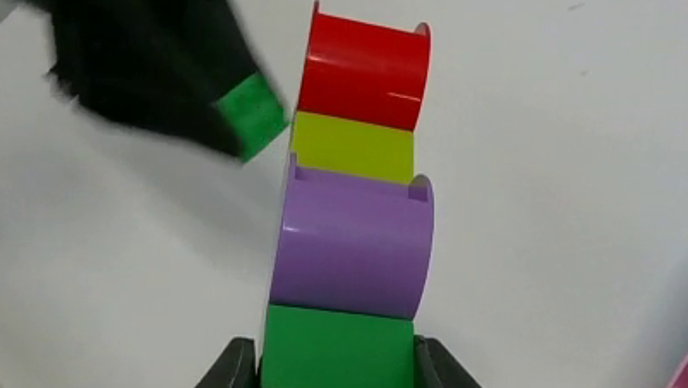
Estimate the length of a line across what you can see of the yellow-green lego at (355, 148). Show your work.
Real size ≈ 3.1 cm
Edges: (291, 137), (413, 158)
Size in pixels = √((413 - 291)² + (158 - 137)²) = 124 px
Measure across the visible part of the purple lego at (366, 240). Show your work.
Real size ≈ 3.1 cm
Edges: (281, 228), (429, 250)
Size in pixels = √((429 - 281)² + (250 - 228)²) = 150 px
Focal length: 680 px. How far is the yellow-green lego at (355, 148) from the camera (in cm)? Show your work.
Depth = focal length · real size / size in pixels = 680 · 3.1 / 124 = 17.0 cm
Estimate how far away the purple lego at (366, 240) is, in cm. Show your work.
Depth = focal length · real size / size in pixels = 680 · 3.1 / 150 = 14.1 cm
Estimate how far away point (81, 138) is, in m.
0.647
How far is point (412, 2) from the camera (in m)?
0.598
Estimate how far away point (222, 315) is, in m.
0.521
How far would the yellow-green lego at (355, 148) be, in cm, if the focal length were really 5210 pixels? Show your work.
Depth = focal length · real size / size in pixels = 5210 · 3.1 / 124 = 130.2 cm
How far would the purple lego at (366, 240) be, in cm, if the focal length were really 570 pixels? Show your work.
Depth = focal length · real size / size in pixels = 570 · 3.1 / 150 = 11.8 cm
